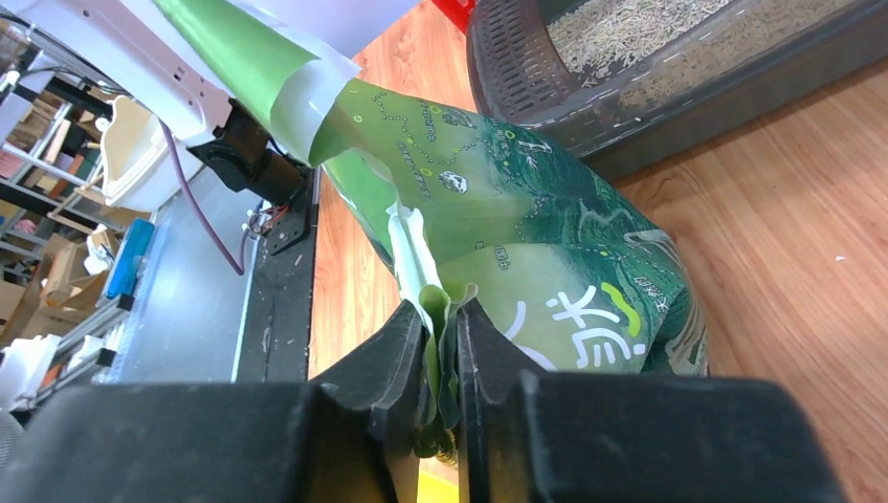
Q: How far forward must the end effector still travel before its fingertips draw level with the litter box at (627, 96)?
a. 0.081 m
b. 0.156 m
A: b. 0.156 m
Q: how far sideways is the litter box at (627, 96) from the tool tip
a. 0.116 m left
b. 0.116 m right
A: b. 0.116 m right
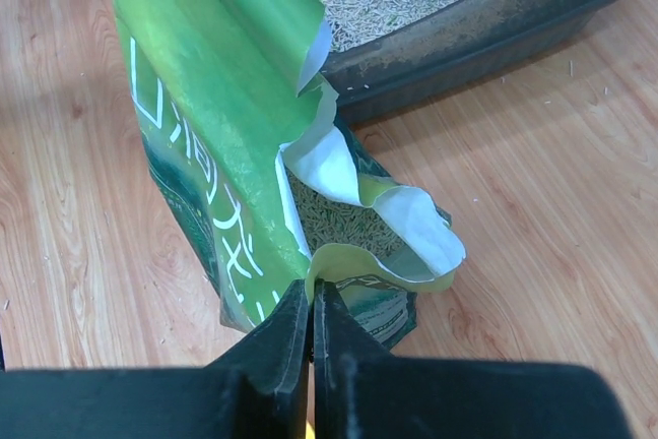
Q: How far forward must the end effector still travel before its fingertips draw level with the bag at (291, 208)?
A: 0.019 m
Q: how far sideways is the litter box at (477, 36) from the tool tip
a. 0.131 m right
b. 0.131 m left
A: a. 0.131 m right
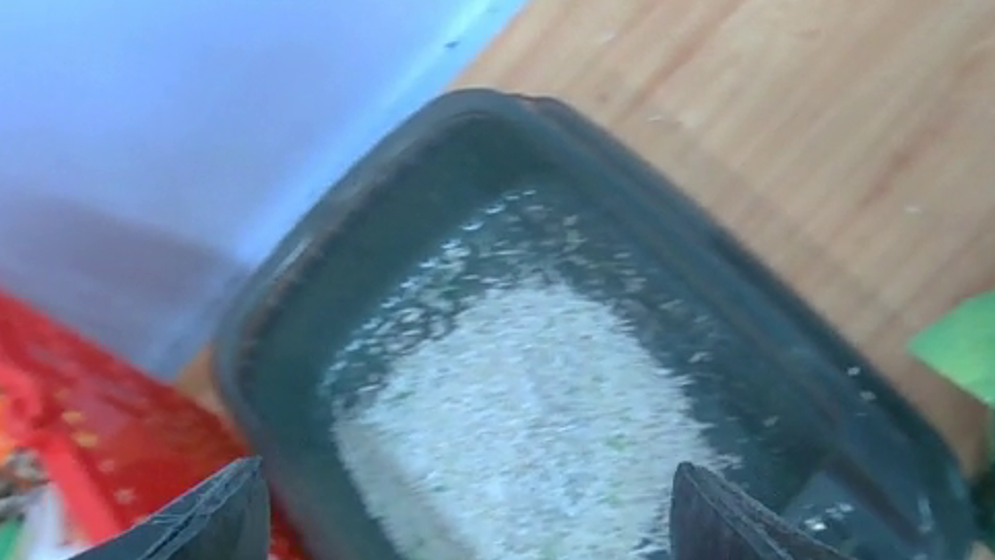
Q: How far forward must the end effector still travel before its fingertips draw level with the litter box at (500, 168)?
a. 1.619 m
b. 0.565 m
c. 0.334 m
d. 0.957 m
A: c. 0.334 m
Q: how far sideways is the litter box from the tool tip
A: 0.014 m right
